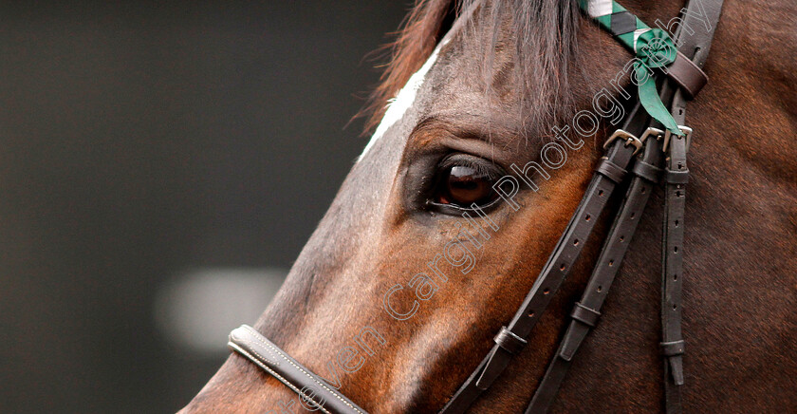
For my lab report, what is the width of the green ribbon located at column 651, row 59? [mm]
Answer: Just about 32 millimeters.
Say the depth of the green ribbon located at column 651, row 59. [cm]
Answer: Depth: 66.4 centimeters.
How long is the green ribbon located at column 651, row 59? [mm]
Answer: 80 millimeters or so.
